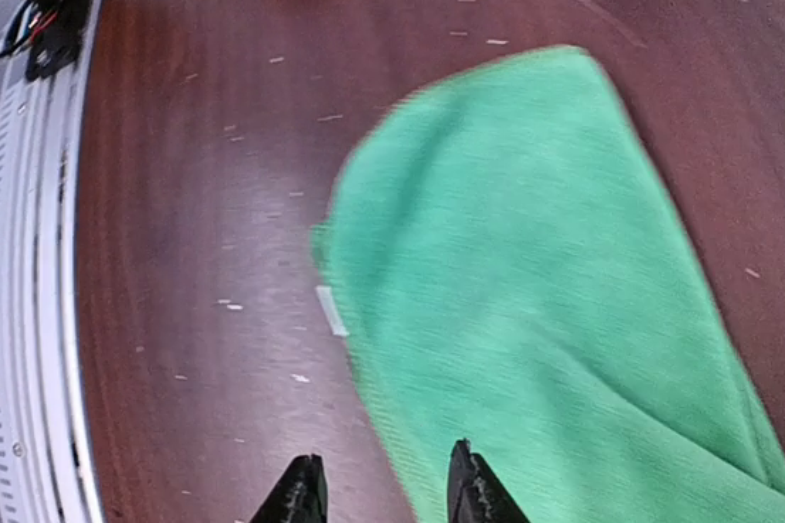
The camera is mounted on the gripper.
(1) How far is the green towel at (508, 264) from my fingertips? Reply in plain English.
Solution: From the fingertips, the distance to the green towel at (508, 264) comes to 11.5 cm.
